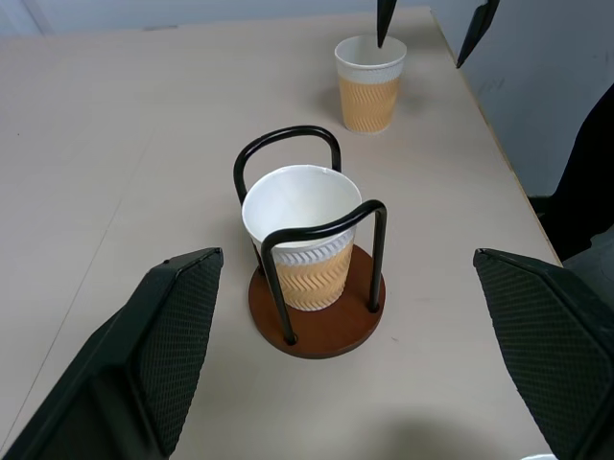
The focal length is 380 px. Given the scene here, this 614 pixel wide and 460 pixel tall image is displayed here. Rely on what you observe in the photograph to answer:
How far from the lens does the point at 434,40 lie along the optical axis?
0.536 metres

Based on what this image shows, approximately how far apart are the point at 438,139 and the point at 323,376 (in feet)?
0.912

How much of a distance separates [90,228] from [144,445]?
1.107ft

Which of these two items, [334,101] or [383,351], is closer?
[383,351]

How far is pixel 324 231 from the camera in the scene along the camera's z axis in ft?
0.599

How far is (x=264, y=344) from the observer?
0.272 meters

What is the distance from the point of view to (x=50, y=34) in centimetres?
71.4

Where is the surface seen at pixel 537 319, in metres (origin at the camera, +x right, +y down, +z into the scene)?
(0.047, 0.018, 0.076)

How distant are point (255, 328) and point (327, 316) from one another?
0.055 m

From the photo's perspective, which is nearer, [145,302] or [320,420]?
[145,302]

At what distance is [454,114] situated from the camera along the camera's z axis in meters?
0.428

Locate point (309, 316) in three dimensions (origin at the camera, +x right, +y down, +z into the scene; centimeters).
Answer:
(0.1, 6.1, 27.1)

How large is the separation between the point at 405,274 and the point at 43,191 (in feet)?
1.224

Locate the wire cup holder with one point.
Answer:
[317, 316]

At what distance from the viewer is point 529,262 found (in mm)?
83

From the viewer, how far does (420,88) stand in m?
0.462

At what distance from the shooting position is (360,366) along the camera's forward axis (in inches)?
10.25

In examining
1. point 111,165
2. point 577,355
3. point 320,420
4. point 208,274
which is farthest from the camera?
point 111,165
